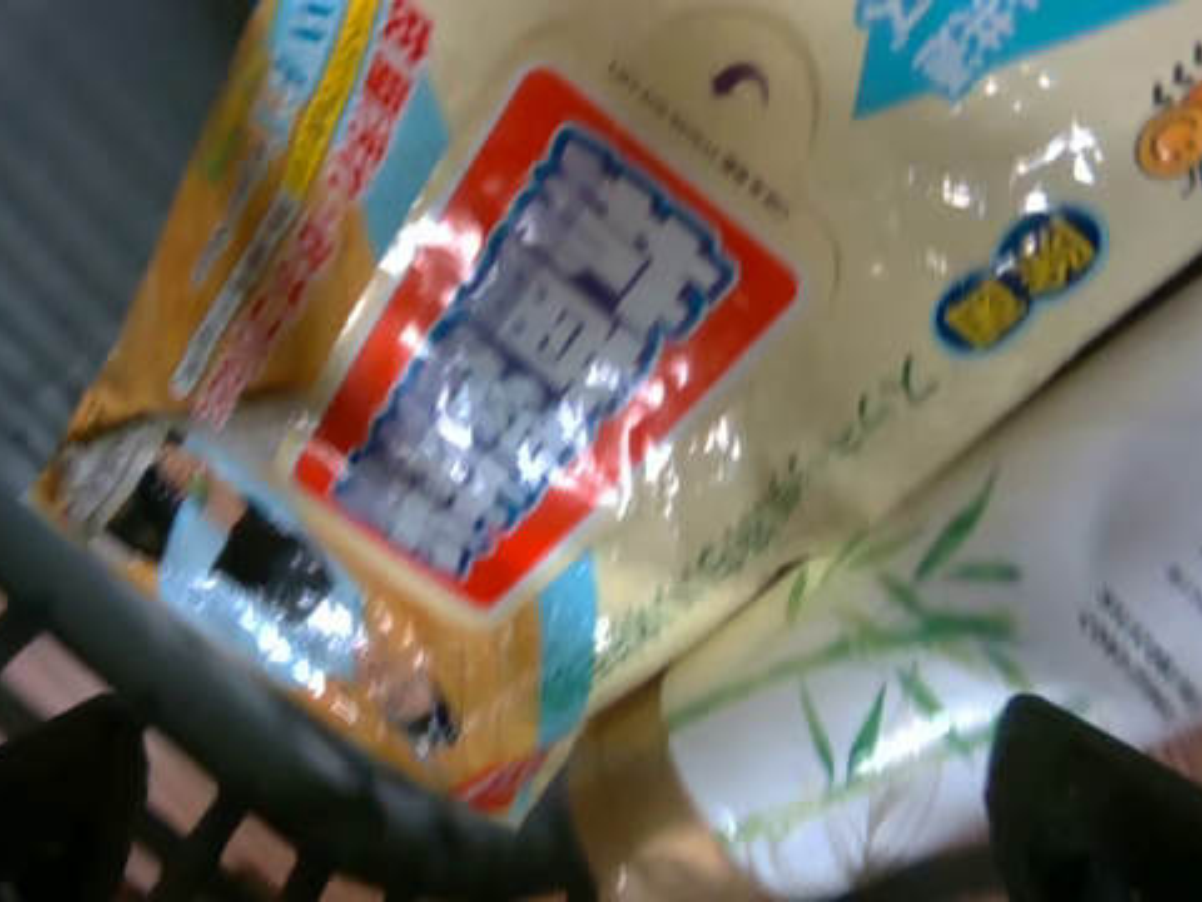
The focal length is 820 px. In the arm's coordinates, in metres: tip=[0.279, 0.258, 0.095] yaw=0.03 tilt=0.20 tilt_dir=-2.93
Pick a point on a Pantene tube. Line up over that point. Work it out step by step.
Pantene tube: at (1108, 575)
Going straight down, the gripper lands at: (596, 548)
Error right in the image ≈ 0.073 m
Error up in the image ≈ 0.007 m, ignoring height (the point only appears below the landing spot because of the viewpoint)
Image right, in the arm's axes = (cos(yaw), sin(yaw)) = (cos(0.03), sin(0.03)) = (1.000, 0.030)
Image up, in the arm's axes = (-sin(yaw), cos(yaw)) = (-0.030, 1.000)
Move = error right * image right + error up * image up = 0.073 * (1.000, 0.030) + 0.007 * (-0.030, 1.000) = (0.073, 0.009) m
Target = tip + move = (0.279, 0.258) + (0.073, 0.009) = (0.352, 0.267) m
Distance to move = sqrt(0.073^2 + 0.009^2) = 0.074 m
Lined up already (within 0.02 m)? 0.074 >= 0.02, so no
